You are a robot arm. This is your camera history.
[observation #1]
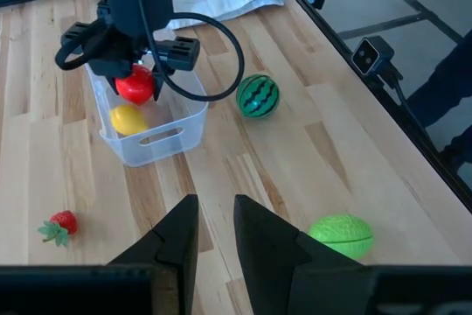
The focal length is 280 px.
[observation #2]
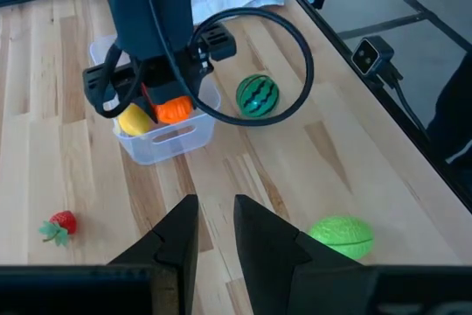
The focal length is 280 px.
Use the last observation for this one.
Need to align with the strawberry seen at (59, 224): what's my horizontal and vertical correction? left 17.2 cm, down 13.0 cm
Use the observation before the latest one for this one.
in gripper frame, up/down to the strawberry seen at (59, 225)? down 13.0 cm
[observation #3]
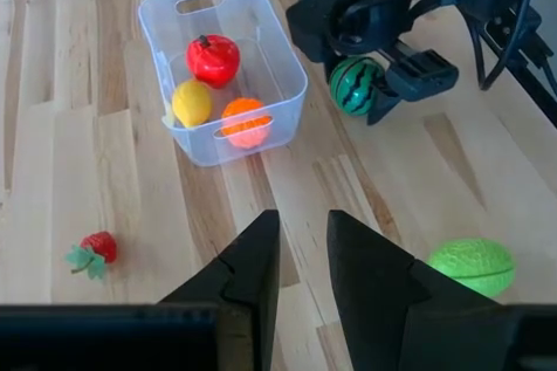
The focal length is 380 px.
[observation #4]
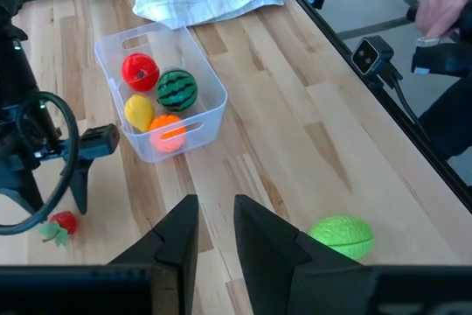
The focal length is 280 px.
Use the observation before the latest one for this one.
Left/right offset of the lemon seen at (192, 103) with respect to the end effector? left 9.6 cm
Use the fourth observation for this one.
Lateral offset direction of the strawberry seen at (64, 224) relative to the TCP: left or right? left
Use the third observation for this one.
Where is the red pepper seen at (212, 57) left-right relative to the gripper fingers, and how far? left 8.0 cm
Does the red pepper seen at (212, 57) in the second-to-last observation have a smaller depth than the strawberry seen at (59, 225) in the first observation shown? nope
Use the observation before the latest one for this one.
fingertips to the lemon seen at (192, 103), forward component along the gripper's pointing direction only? 28.9 cm
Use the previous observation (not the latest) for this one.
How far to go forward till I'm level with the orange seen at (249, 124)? 24.6 cm
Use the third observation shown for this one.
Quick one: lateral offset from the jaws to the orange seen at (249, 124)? left 3.5 cm
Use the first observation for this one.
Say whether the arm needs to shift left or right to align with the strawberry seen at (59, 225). left
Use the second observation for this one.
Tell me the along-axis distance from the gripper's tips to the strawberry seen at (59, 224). 19.1 cm
